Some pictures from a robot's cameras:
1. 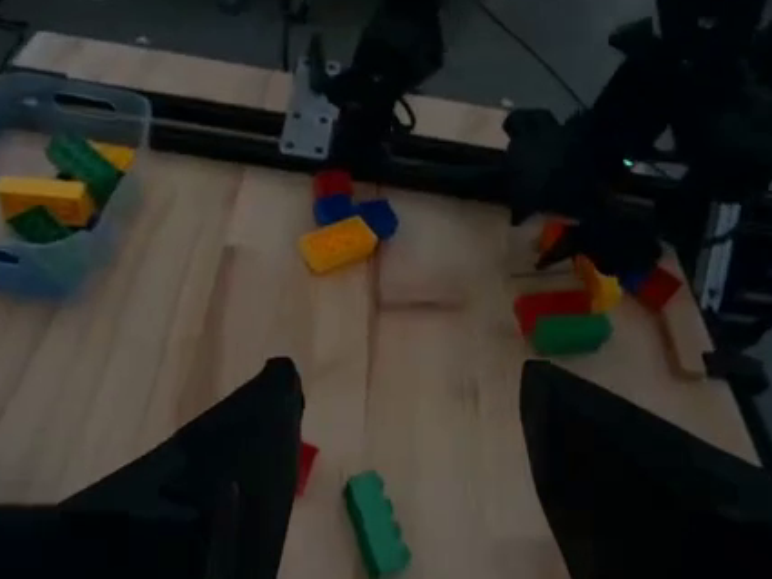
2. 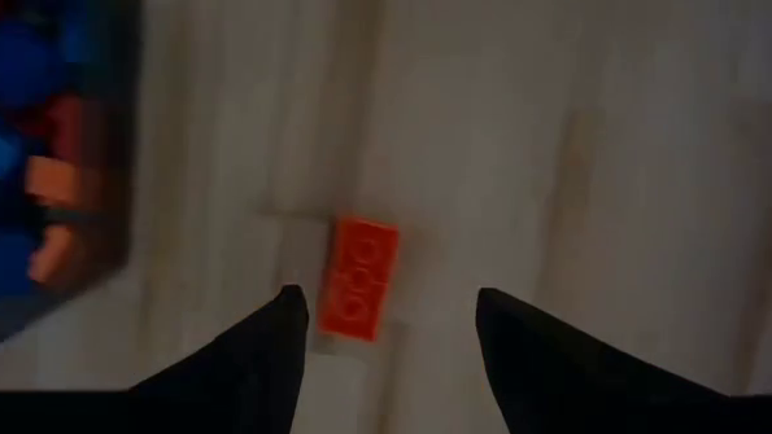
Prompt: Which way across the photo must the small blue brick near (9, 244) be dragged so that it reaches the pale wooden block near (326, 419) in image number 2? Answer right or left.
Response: right

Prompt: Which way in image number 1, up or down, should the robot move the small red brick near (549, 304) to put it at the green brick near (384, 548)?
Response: down

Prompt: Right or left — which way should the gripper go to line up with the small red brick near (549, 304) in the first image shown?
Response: right

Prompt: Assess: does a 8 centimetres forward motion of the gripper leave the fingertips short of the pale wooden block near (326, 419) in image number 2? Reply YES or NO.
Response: YES

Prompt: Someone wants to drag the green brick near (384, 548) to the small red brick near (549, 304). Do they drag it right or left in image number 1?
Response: right

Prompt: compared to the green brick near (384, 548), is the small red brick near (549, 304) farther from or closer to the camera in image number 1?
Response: farther

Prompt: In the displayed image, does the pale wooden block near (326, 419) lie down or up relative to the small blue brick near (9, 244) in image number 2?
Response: down

